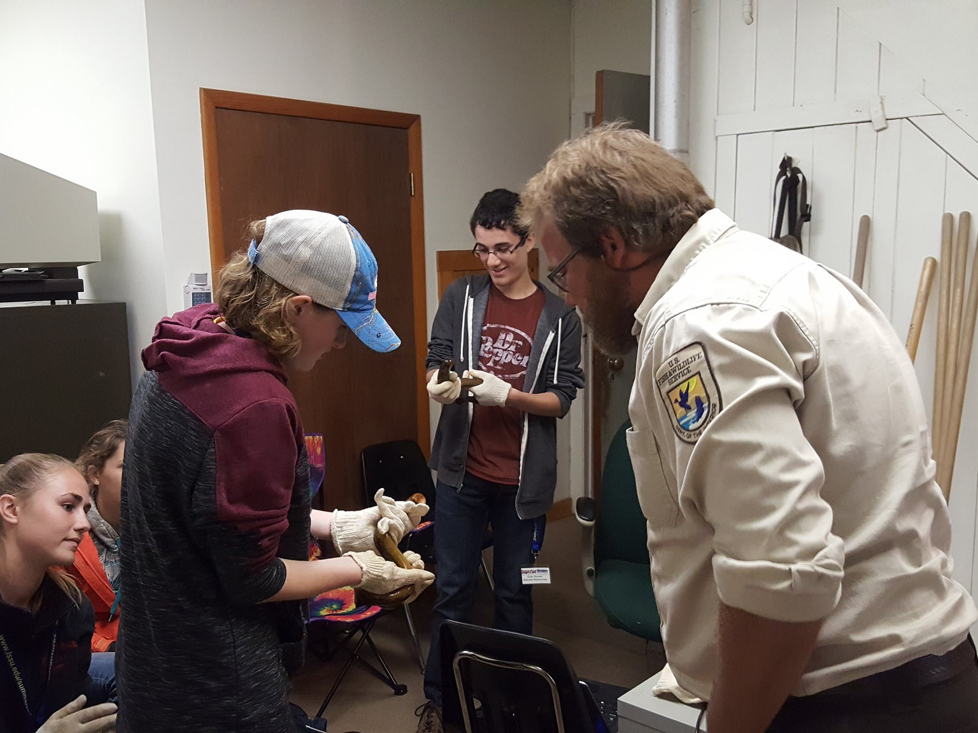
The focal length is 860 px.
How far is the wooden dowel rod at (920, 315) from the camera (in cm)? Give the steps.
Edge pixels: (933, 256), (910, 359)
True size ≈ 30.1 cm
Apparent size = √((933 - 910)² + (359 - 256)²) = 106 px
Depth = focal length · true size / apparent size = 860 · 30.1 / 106 = 244.2 cm
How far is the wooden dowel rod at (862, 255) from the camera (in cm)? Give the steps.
Edge pixels: (866, 215), (856, 284)
True size ≈ 21.3 cm
Apparent size = √((866 - 856)² + (284 - 215)²) = 70 px
Depth = focal length · true size / apparent size = 860 · 21.3 / 70 = 261.7 cm
